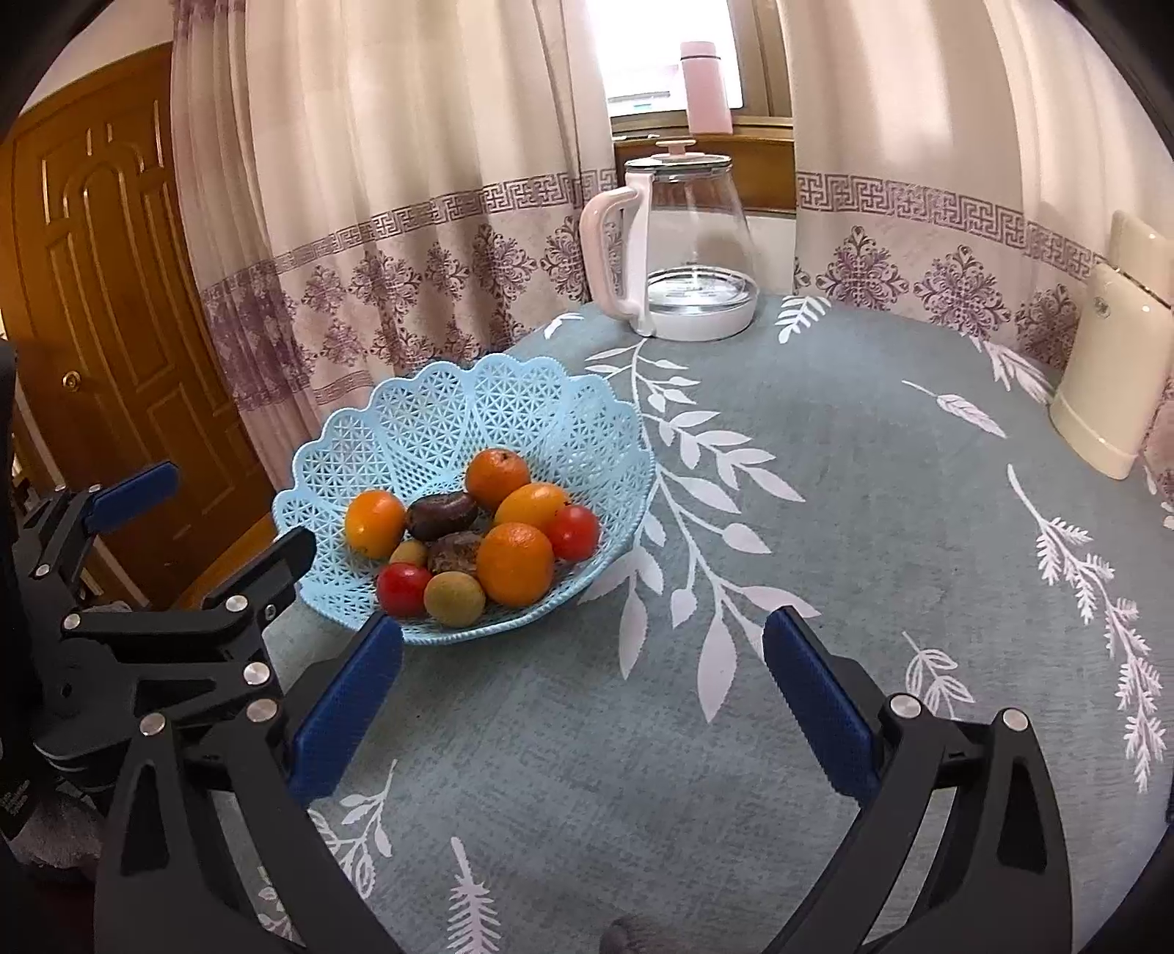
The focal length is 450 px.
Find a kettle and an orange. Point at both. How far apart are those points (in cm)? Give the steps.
Kettle: at (687, 249), depth ≈ 40.3 cm
Orange: at (515, 558), depth ≈ 19.7 cm
Difference in the image plane ≈ 30.0 cm
Depth difference = 40.3 - 19.7 = 20.6 cm
Straight-line distance = sqrt(difference in the image plane^2 + depth difference^2) = sqrt(30.0^2 + 20.6^2) = 36.4 cm
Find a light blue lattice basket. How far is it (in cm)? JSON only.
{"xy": [413, 442], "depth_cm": 30.6}
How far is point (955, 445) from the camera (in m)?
0.258
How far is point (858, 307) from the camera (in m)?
0.455
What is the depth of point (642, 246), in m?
0.389
